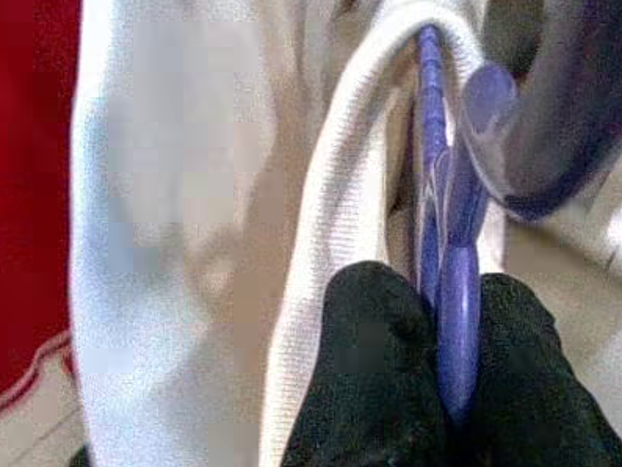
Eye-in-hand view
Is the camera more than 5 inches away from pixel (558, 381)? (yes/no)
no
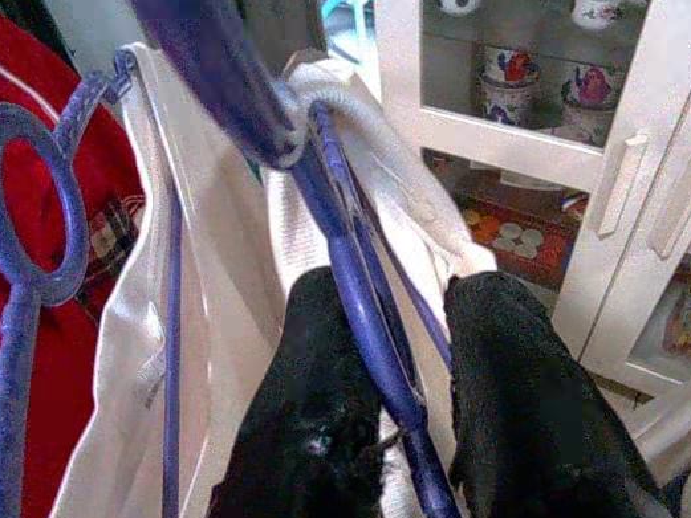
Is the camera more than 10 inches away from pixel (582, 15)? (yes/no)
yes
